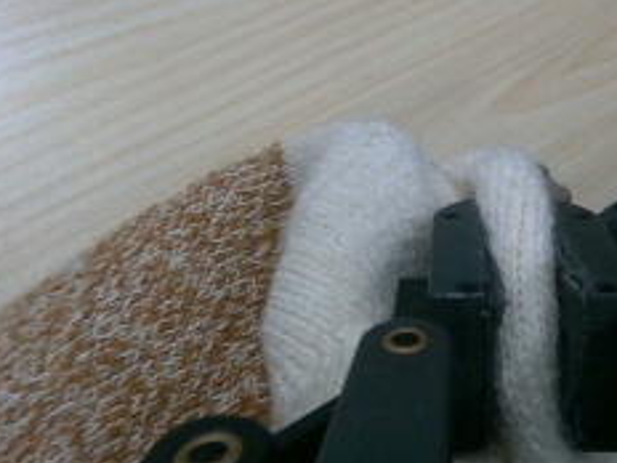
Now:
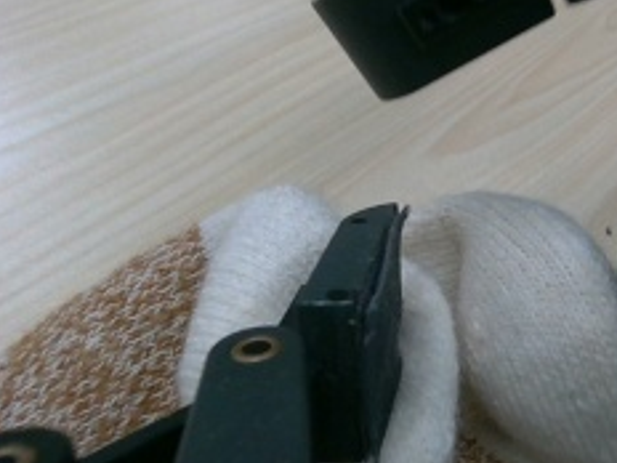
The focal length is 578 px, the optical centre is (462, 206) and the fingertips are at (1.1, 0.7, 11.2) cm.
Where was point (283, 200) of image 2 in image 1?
[379, 143]
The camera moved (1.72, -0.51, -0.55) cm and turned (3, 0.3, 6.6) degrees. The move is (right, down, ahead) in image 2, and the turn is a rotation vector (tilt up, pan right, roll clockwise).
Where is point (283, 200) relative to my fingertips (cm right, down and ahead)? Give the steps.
Same point in image 1: (379, 143)
Lens distortion: small
Corrected for the turn = (379, 143) rotated by (-3, -0.3, -6.6) degrees = (371, 183)
Parallax in x = 371 − 283 = 88 px
Pixels from centre = 371 − 462 = -91 px
Depth = (focal length × move right − pixels from centre × move ahead) / parallax = (578 × 1.72 − (-91) × (-0.55)) / 88 = (994.16 − 50.05) / 88 = 944.11 / 88 = 10.7 cm
Right of the camera = (x − centre x) × depth / focal length = (283 − 462) × 10.7 / 578 = -3.3 cm
Down from the camera = (y − centre y) × depth / focal length = (200 − 206) × 10.7 / 578 = -0.1 cm
From the fingertips = (right, down, depth) − fingertips = (-3.3, -0.1, 10.7) − (1.1, 0.7, 11.2) = (-4.4, -0.8, -0.5) cm
Is that point where the fingertips would close? maybe
